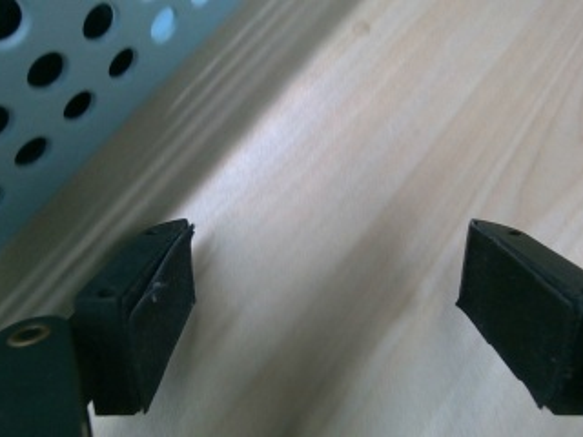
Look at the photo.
### How far does the camera sit from the point at (192, 110) (cm)?
12.2 cm

### What distance is the point at (518, 341) from the camera at (cm)?
7.8 cm

### Which is further into the scene, the point at (503, 22) or the point at (201, 268)?
the point at (503, 22)

### What's the camera depth reading for the point at (390, 257) (cm)?
11.8 cm

### Depth-wise, how much farther is the point at (359, 337) than the point at (518, 244) (cm)?
3.1 cm

